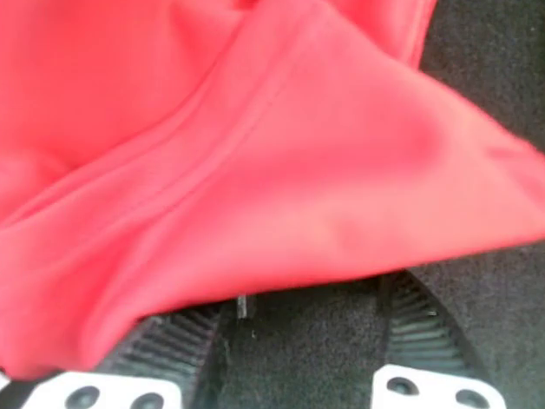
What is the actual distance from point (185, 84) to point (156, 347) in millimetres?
81

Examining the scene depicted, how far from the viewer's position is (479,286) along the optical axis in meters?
0.118

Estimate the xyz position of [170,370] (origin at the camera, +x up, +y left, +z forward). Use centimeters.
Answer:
(-3.7, 2.2, 8.7)

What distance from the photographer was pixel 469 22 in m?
0.116

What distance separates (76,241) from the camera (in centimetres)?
12.2

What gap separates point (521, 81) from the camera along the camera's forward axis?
115 mm

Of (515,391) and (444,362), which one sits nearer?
(444,362)

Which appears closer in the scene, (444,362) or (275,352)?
(444,362)

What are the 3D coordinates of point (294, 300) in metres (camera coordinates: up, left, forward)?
(-0.030, -0.007, 0.123)

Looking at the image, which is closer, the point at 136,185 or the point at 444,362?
the point at 444,362

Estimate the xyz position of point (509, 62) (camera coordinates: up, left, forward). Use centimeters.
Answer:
(4.2, -7.0, 11.5)

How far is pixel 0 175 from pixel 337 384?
0.127m

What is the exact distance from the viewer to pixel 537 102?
11.4 centimetres

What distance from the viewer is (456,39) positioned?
0.381 ft

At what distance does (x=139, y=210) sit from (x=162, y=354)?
1.79 inches

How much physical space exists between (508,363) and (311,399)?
0.061 meters

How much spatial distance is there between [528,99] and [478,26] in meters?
0.026

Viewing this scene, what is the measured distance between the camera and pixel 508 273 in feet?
0.384

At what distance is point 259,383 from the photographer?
0.125 metres

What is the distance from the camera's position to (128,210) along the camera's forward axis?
0.392ft
